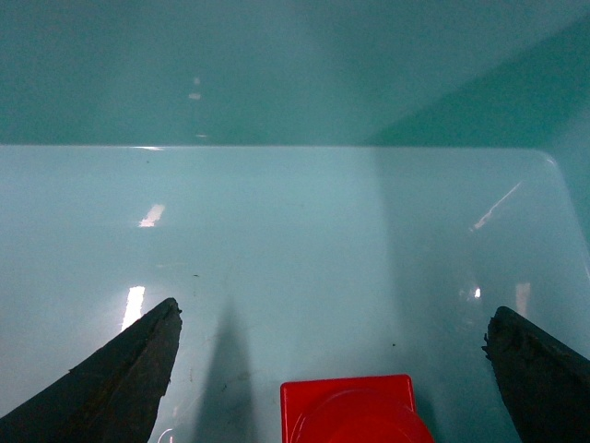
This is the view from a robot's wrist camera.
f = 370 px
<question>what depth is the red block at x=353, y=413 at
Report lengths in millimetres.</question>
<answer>72 mm, roughly.</answer>
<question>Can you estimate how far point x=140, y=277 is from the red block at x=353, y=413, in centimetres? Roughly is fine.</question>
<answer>About 9 cm, straight-line.</answer>
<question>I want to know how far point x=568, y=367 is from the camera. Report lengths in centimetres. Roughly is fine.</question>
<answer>Approximately 8 cm.</answer>
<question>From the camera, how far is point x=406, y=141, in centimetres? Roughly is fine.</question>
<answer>Looks like 15 cm.</answer>
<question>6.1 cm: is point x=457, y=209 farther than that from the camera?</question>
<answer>yes</answer>
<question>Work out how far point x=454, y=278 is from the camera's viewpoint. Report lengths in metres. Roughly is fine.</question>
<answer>Its depth is about 0.13 m.</answer>
